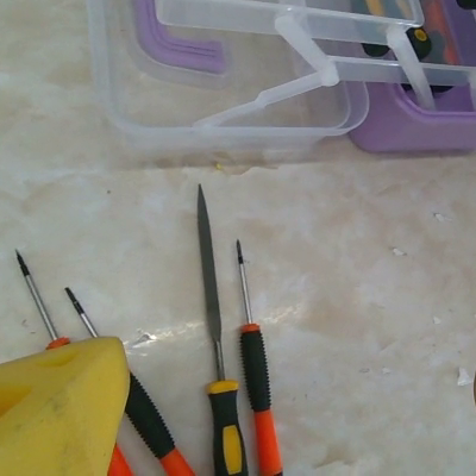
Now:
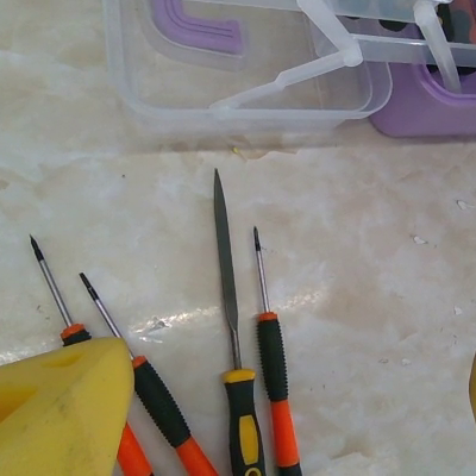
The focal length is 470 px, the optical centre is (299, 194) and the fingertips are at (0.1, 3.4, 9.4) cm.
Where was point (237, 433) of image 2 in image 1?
[221, 443]
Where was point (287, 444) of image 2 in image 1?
[270, 453]
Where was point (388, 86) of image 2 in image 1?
[365, 104]
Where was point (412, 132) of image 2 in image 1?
[390, 148]
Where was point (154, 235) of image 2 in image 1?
[138, 249]
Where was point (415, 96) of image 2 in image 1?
[392, 114]
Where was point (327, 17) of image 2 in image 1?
[305, 40]
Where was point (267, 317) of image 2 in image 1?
[249, 328]
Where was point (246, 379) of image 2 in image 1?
[230, 389]
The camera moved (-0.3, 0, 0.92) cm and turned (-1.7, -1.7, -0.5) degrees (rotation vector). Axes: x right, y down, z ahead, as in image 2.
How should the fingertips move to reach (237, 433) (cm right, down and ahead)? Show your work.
In image 1: (221, 443)
Lens distortion: small
Without the rotation = (221, 443) rotated by (1.7, 1.7, 0.5) degrees = (234, 424)
Shift in y = 424 - 433 = -9 px, too small to triangulate
Depth: about 23.3 cm
Right of the camera: about -3.1 cm
Down from the camera: about 12.0 cm
From the fingertips = (right, down, depth) - fingertips = (-3.1, 12.0, 23.3) - (0.1, 3.4, 9.4) = (-3.2, 8.6, 13.9) cm
If I closed now, would that point be between the fingertips? no
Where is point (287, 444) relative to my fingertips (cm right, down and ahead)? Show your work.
In image 1: (270, 453)
Lens distortion: small
Without the rotation = (270, 453) rotated by (1.7, 1.7, 0.5) degrees = (282, 435)
Shift in y = 435 - 444 = -9 px, too small to triangulate
Depth: about 24.2 cm
Right of the camera = (x - centre x) * depth / focal length = (287 - 299) * 24.2 / 470 = -0.6 cm
Down from the camera = (y - centre y) * depth / focal length = (444 - 194) * 24.2 / 470 = 12.9 cm
From the fingertips = (right, down, depth) - fingertips = (-0.6, 12.9, 24.2) - (0.1, 3.4, 9.4) = (-0.7, 9.5, 14.8) cm
If I closed now, would that point be between the fingertips? no
